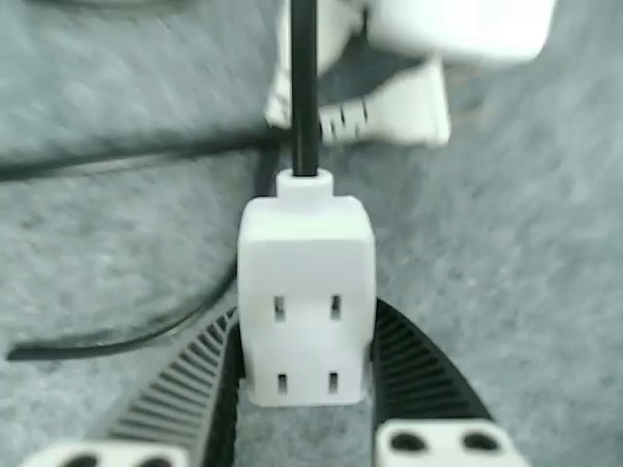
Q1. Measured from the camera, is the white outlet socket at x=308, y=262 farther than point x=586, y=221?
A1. no

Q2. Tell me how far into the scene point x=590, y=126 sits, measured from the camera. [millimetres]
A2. 153 mm

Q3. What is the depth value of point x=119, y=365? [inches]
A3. 5.8 in

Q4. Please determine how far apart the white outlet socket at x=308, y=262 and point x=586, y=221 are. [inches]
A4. 4.7 in

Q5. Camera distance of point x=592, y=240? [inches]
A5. 6.4 in

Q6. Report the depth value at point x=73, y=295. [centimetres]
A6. 14.1 cm

